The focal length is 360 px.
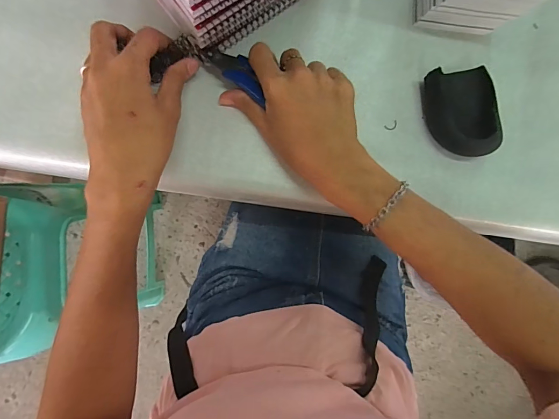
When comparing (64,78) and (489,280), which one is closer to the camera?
(489,280)

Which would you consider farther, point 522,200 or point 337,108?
point 522,200

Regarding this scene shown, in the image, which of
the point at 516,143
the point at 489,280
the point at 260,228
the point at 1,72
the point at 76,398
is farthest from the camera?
the point at 260,228

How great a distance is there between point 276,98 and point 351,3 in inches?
6.10

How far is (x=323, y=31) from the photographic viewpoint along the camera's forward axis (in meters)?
0.349

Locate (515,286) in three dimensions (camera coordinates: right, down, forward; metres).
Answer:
(0.167, 0.054, 0.248)

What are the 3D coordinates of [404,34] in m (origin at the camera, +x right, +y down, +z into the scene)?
(0.127, -0.178, 0.354)

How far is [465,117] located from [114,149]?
1.012 ft

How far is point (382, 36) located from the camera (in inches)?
13.80

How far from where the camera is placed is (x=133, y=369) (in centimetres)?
32.4

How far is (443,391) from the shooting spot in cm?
117.4

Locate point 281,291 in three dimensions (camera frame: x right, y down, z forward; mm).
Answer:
(4, 106, 468)

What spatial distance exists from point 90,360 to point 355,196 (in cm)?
24.2

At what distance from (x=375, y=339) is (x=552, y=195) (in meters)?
0.245

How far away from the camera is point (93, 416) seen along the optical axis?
0.288 m

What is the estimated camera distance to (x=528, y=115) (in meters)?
0.360

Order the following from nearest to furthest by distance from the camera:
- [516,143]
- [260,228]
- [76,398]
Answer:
1. [76,398]
2. [516,143]
3. [260,228]

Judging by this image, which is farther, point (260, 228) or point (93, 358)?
point (260, 228)

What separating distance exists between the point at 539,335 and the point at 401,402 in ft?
0.613

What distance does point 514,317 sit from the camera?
0.253 meters

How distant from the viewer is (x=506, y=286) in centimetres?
24.9

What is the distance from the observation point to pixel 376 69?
349mm

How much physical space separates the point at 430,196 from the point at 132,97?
0.279 meters
